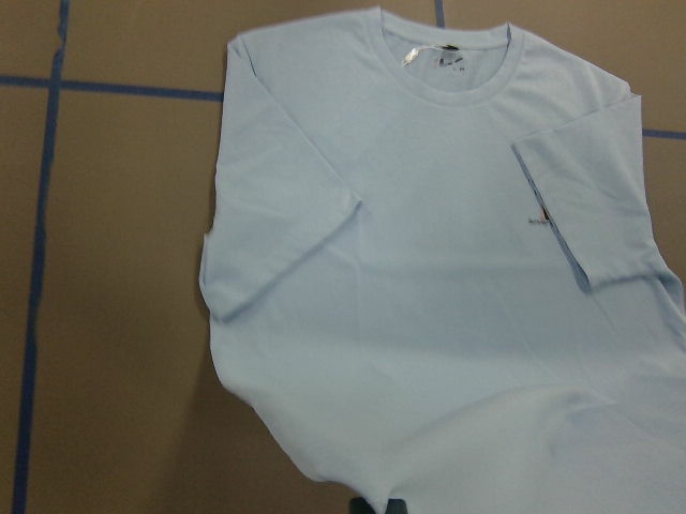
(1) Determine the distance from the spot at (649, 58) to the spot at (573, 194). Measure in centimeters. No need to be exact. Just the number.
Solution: 24
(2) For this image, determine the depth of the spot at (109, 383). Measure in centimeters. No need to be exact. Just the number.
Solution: 43
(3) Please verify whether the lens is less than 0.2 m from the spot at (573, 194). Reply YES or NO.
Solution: NO
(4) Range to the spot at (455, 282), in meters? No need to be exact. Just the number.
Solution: 0.51
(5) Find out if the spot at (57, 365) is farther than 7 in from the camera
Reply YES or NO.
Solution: YES
